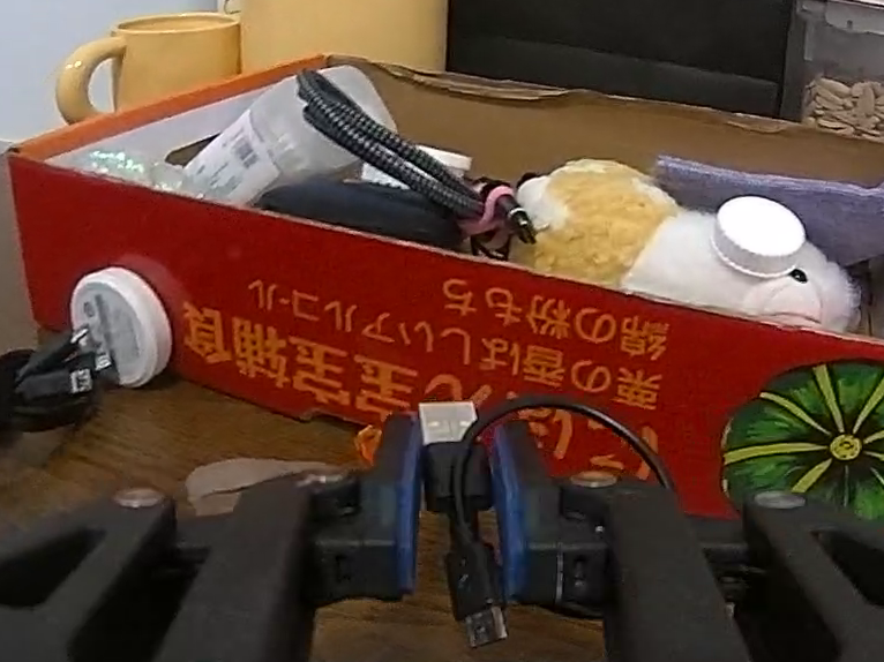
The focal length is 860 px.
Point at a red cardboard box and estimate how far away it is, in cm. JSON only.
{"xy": [570, 339], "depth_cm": 21.0}
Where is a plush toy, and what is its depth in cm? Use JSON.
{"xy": [638, 235], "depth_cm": 26.9}
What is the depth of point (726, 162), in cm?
40.0
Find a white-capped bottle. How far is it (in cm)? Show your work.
Pixel: (761, 235)
Edge pixels: (716, 212), (798, 261)
Size in pixels = √((798 - 716)² + (261 - 212)²) = 96 px
Real size ≈ 3.0 cm
Distance from the camera = focal length × real size / size in pixels = 860 × 3.0 / 96 = 26.9 cm
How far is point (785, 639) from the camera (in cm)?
7.1
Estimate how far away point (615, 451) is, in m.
0.217
